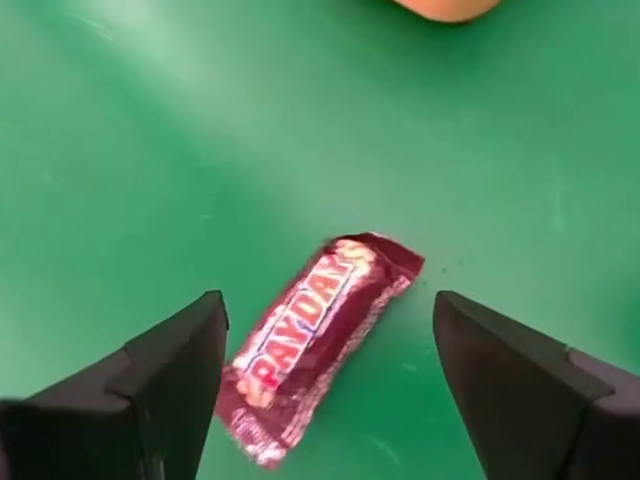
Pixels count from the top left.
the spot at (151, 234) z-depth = 19.9 centimetres
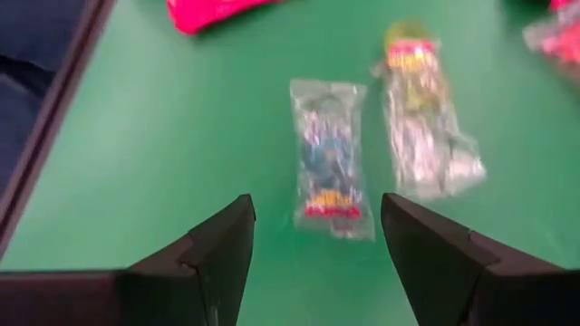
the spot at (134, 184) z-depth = 16.8 centimetres
